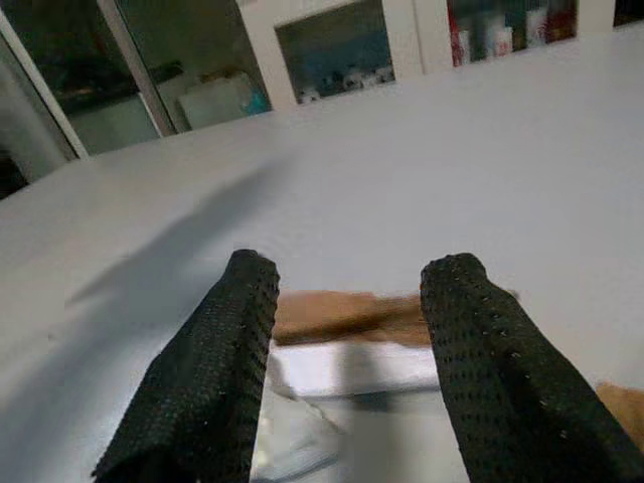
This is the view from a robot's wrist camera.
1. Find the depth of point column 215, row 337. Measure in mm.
67
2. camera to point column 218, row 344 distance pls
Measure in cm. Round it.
7
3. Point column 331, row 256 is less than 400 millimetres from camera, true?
yes
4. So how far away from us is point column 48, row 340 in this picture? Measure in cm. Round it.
23
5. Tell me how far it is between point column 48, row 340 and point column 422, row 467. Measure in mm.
218
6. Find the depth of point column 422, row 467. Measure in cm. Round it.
11
